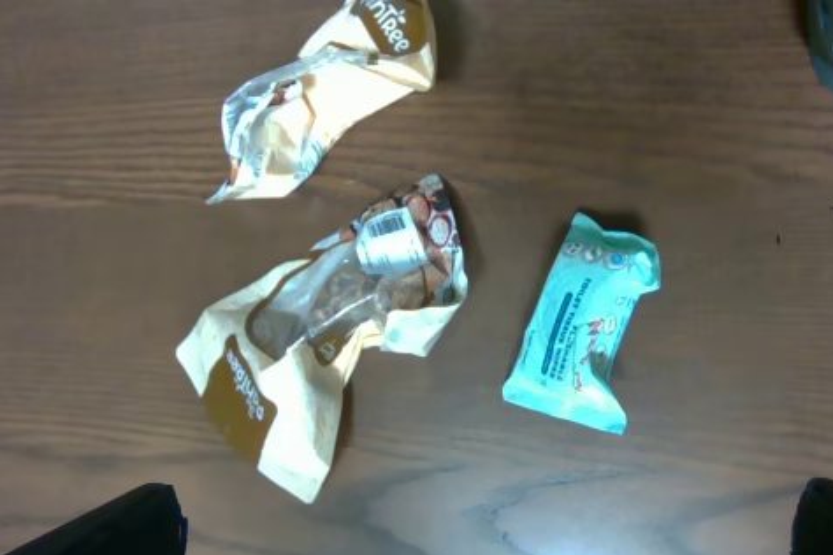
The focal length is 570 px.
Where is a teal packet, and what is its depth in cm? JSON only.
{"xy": [584, 320], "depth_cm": 31.7}
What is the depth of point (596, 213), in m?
0.370
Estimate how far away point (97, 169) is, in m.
0.441
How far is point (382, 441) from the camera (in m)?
0.382
